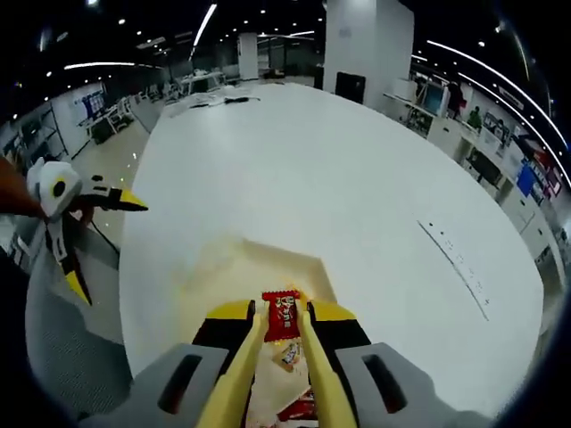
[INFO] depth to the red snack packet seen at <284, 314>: 0.113 m
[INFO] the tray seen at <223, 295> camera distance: 0.227 m
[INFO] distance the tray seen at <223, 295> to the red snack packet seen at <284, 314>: 0.144 m
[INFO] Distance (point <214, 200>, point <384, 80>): 2.743 m
